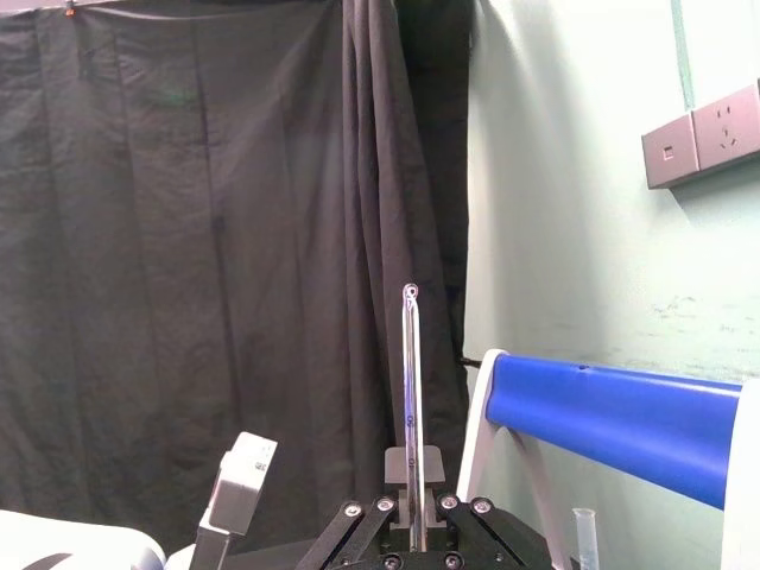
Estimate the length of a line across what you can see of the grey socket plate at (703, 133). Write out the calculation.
Physical span ≈ 9.1 cm
Opposite edges: (694, 110), (716, 172)
Apparent span = sqrt((716 - 694)^2 + (172 - 110)^2) = 66 px
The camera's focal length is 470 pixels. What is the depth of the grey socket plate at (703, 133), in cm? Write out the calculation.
Distance from the camera = focal length * physical span / apparent span = 470 * 9.1 / 66 = 64.8 cm
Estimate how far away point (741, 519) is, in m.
0.238
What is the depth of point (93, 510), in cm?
110.3
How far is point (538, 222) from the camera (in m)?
1.046
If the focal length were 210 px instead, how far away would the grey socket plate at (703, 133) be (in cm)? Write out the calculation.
Distance from the camera = focal length * physical span / apparent span = 210 * 9.1 / 66 = 29.0 cm
